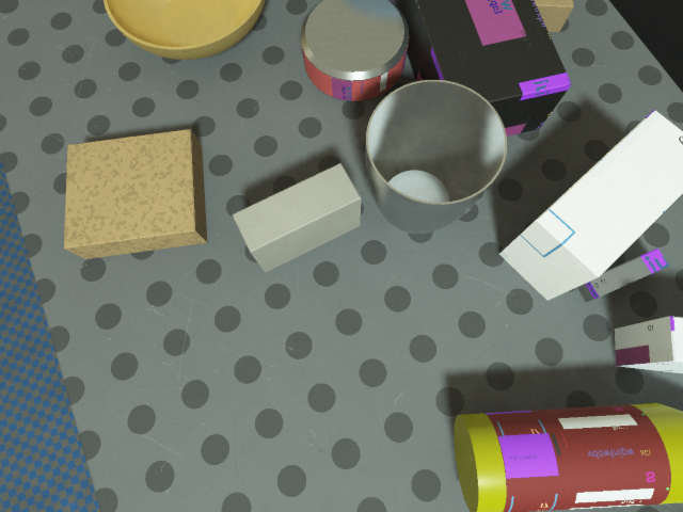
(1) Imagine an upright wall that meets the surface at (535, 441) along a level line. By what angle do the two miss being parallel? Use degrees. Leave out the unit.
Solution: 62
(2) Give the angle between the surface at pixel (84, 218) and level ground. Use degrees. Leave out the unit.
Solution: 0
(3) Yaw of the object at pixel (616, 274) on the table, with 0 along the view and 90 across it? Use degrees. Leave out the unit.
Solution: 71
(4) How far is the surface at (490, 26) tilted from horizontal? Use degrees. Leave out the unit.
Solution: 0
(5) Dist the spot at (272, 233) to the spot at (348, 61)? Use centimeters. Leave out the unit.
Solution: 15
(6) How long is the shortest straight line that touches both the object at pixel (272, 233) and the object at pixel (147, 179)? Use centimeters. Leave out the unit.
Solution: 3
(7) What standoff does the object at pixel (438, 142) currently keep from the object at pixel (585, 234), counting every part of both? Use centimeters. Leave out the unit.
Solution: 3
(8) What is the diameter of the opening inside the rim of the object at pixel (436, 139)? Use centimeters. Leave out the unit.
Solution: 8
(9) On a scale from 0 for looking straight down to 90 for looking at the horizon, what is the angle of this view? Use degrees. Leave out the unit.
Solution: 16
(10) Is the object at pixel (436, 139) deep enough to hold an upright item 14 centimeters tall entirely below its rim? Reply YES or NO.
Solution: NO
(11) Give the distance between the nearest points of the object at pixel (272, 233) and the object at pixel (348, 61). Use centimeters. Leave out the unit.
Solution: 8
